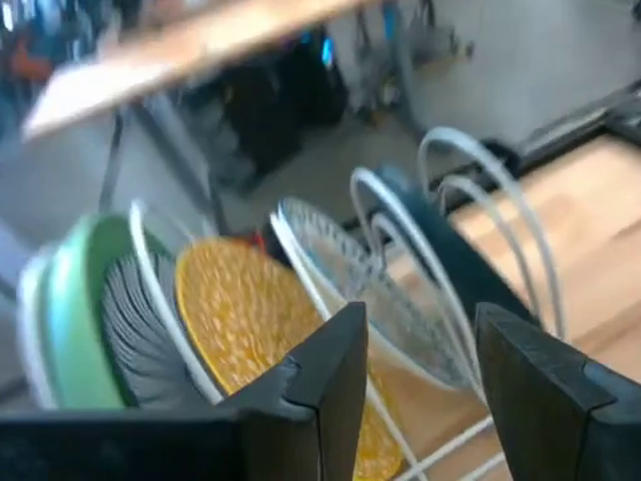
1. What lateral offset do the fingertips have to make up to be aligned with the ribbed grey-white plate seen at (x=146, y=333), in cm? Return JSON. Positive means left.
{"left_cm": 13.9}
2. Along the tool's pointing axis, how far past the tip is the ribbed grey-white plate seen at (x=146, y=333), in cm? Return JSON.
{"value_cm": 10.6}
